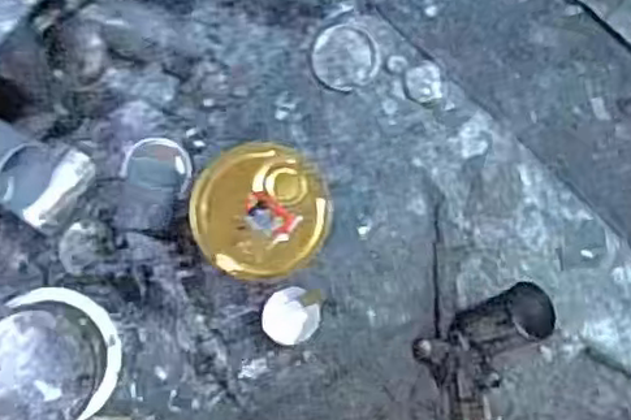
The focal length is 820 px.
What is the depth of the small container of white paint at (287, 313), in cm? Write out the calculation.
Edges: (260, 317), (321, 317)
Physical size ≈ 8.4 cm
Size in pixels = 321 - 260 = 61 px
Distance = focal length · physical size / size in pixels = 820 · 8.4 / 61 = 112.9 cm
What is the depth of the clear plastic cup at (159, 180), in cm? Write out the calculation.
Edges: (154, 136), (154, 235)
Physical size ≈ 13.4 cm
Size in pixels = 235 - 136 = 99 px
Distance = focal length · physical size / size in pixels = 820 · 13.4 / 99 = 111.0 cm
